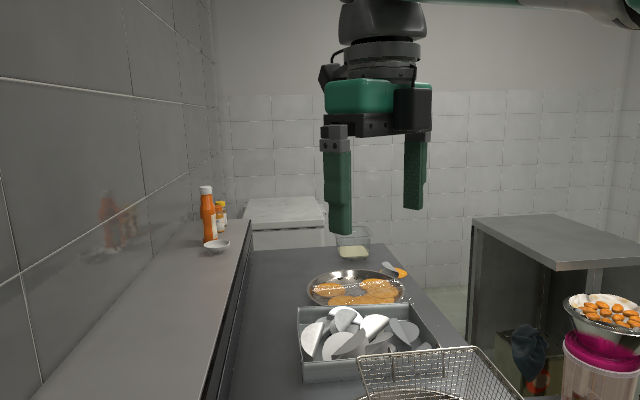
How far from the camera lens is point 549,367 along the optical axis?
1.800m

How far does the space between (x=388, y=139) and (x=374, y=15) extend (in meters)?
2.711

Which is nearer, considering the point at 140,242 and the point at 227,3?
the point at 140,242

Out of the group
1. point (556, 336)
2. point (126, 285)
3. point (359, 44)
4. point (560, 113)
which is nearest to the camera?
point (359, 44)

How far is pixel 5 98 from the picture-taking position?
601mm

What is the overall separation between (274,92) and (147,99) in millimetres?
1625

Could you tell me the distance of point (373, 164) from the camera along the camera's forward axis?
9.831 ft

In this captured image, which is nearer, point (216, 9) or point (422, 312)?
point (422, 312)

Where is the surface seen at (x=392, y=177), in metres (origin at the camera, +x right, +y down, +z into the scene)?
(0.569, -0.177, 3.035)

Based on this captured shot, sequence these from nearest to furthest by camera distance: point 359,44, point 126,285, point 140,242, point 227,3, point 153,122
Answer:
point 359,44 < point 126,285 < point 140,242 < point 153,122 < point 227,3

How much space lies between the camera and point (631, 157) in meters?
3.051

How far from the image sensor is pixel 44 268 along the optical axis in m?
0.678

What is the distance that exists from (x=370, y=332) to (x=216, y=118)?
6.927 ft

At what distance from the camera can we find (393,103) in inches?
13.30

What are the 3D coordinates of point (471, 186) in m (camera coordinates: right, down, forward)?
(1.223, -0.109, 3.121)

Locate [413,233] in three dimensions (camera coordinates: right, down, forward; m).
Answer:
(0.762, 0.273, 3.152)

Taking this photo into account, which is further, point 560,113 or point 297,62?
point 560,113

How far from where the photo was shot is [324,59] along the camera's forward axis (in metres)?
2.796

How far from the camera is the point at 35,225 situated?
2.161 ft

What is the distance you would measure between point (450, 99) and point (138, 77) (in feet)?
7.828

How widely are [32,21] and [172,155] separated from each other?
0.862 m

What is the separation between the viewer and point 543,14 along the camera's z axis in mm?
2896

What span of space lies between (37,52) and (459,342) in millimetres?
1117
